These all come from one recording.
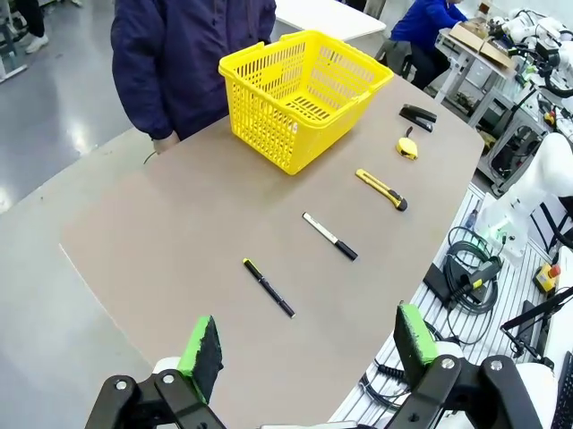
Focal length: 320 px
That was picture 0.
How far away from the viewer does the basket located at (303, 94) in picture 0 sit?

Roughly 34.2 inches.

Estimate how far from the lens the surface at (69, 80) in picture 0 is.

Roughly 80.8 inches.

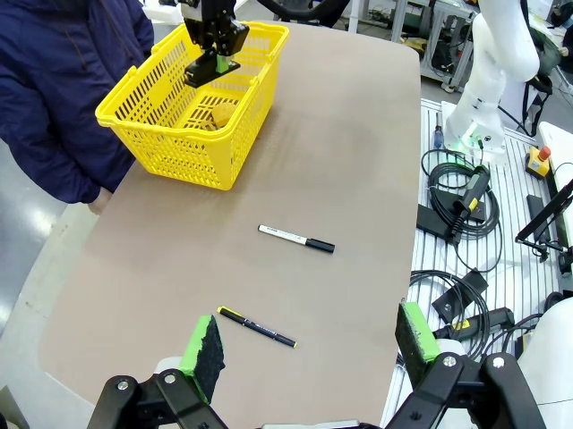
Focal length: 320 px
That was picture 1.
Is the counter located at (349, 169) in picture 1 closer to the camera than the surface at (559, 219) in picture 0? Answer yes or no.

Yes.

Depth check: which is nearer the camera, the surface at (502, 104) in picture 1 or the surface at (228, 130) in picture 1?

The surface at (228, 130) in picture 1.

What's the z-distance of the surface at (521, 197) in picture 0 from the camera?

Roughly 32.1 inches.

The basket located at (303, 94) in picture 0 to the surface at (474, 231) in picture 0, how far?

Roughly 27.1 inches.

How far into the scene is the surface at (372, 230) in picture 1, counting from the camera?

Roughly 22.5 inches.

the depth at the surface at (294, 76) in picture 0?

Roughly 31.8 inches.

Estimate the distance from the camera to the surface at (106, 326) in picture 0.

Roughly 48.6 inches.

